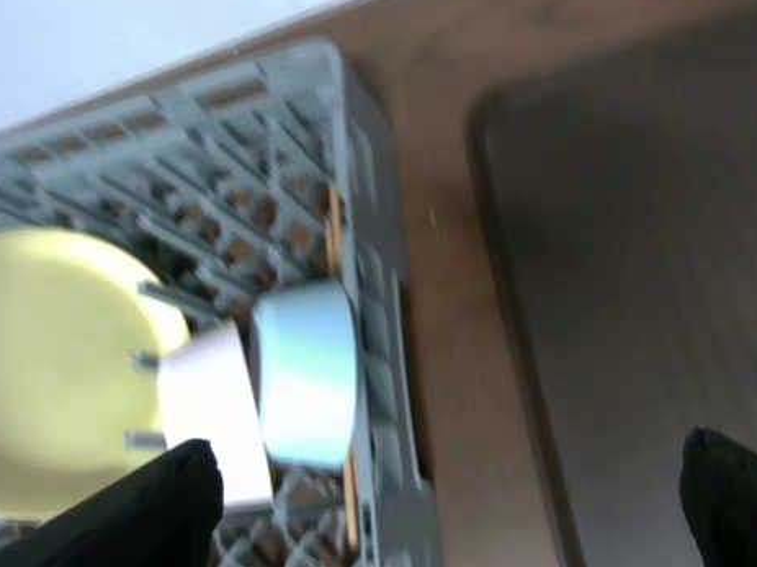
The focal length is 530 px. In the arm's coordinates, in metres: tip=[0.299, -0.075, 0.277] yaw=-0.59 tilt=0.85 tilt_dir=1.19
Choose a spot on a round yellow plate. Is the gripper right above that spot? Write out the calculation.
Round yellow plate: pixel (35, 321)
Going straight down, the gripper lands at: (533, 476)
Error right in the image ~ -0.322 m
Error up in the image ~ 0.093 m
Image right, in the arm's axes = (cos(yaw), sin(yaw)) = (cos(-0.59), sin(-0.59)) = (0.831, -0.556)
Image up, in the arm's axes = (-sin(yaw), cos(yaw)) = (0.556, 0.831)
Move = error right * image right + error up * image up = -0.322 * (0.831, -0.556) + 0.093 * (0.556, 0.831) = (-0.216, 0.256) m
Target = tip + move = (0.299, -0.075) + (-0.216, 0.256) = (0.083, 0.181) m
Length of the move = sqrt((-0.216)**2 + 0.256**2) = 0.335 m
Lined up (within 0.02 m)? 0.335 >= 0.02, so no
